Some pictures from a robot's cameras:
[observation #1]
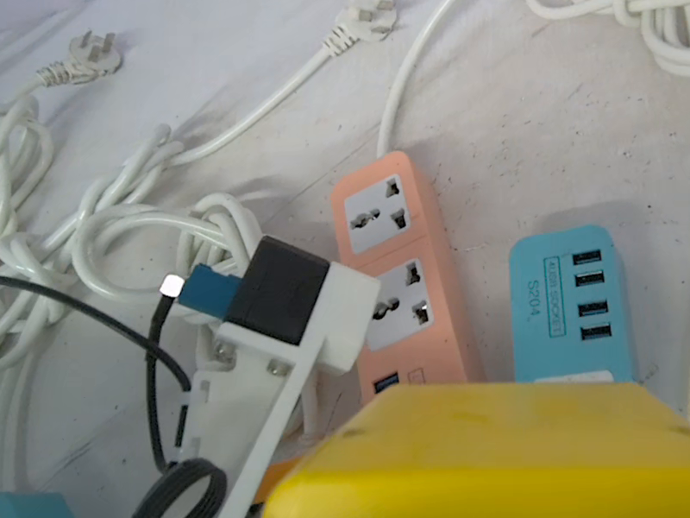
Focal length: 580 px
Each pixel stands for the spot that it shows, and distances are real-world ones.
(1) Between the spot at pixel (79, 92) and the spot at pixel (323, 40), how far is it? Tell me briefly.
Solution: approx 25.7 centimetres
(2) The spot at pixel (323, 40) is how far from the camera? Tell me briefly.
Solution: 41.0 centimetres or so.
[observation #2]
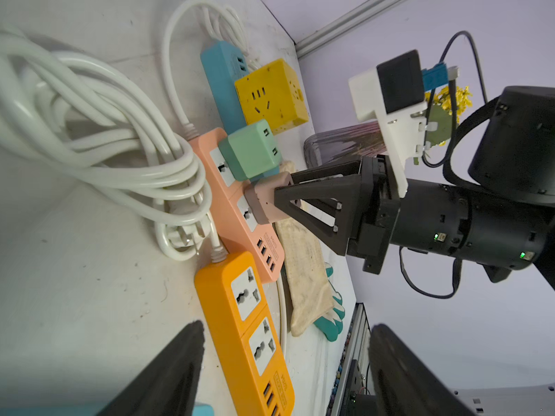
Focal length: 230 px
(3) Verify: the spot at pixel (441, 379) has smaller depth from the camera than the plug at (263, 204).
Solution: no
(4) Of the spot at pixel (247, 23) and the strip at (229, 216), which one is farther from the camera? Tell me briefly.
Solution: I'd go with the spot at pixel (247, 23).
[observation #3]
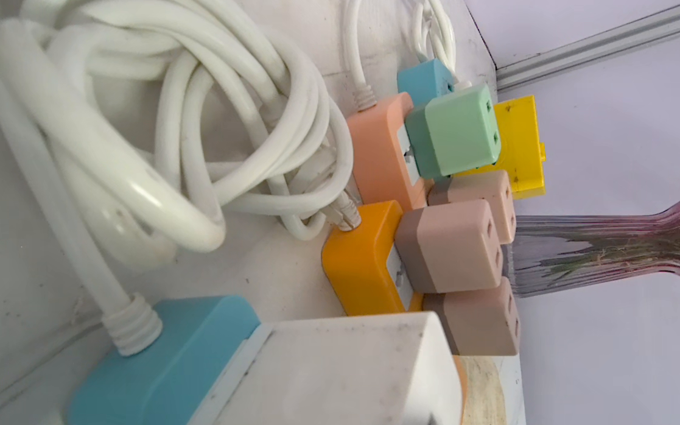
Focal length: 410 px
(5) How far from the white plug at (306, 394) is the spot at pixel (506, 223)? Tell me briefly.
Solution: Around 20.6 centimetres, point to point.
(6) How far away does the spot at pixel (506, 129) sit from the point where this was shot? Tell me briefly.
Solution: 29.9 centimetres from the camera.
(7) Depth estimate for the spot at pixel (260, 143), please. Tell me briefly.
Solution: About 15.3 centimetres from the camera.
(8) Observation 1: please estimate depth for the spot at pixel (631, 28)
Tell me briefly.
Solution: It's 28.8 centimetres away.
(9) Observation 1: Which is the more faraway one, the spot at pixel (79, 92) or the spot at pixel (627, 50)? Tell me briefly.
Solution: I'd go with the spot at pixel (79, 92).
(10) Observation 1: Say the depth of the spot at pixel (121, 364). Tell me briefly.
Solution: Close to 41.3 centimetres.
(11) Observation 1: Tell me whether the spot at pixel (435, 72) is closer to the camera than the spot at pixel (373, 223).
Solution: no
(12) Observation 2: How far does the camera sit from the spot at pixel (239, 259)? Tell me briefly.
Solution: Approximately 21.5 centimetres.
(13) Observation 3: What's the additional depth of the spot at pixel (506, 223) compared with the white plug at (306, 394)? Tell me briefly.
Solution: Close to 17.3 centimetres.
